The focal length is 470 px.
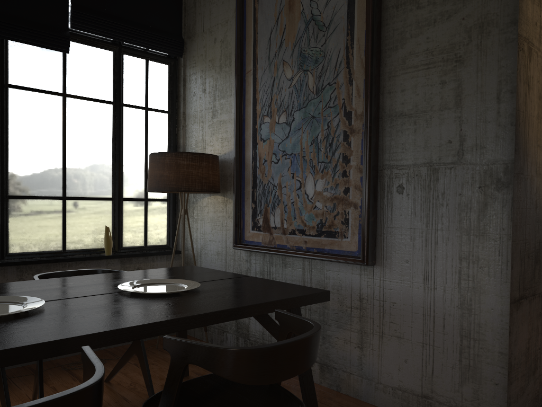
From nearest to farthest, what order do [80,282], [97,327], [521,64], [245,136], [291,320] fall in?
[97,327] < [291,320] < [521,64] < [80,282] < [245,136]

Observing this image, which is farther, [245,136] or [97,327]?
[245,136]

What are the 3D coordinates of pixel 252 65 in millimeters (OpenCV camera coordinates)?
(-179, -1502, 4606)

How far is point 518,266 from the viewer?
303 cm

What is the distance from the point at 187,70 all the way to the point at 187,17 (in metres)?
0.62

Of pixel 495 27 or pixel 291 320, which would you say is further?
pixel 495 27

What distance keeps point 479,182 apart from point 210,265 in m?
3.07

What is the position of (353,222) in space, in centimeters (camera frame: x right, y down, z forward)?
(66, 3, 374)

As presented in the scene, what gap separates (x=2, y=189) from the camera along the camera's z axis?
4333 mm

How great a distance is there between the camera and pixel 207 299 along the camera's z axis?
9.04ft

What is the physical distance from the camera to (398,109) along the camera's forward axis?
3.51m

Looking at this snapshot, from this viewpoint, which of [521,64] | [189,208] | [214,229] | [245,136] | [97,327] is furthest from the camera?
[189,208]

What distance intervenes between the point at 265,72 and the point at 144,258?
2434 millimetres

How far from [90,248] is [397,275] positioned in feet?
10.5

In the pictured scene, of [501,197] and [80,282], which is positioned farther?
[80,282]

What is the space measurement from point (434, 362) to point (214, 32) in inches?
157

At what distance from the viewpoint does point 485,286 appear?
10.0ft

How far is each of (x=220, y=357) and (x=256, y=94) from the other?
3213mm

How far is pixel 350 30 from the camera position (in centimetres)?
375

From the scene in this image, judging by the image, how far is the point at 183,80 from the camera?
5.56 m

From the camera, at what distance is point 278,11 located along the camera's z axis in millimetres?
4340

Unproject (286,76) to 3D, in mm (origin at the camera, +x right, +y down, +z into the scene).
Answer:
(142, -1296, 4270)

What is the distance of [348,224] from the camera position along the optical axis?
378 centimetres
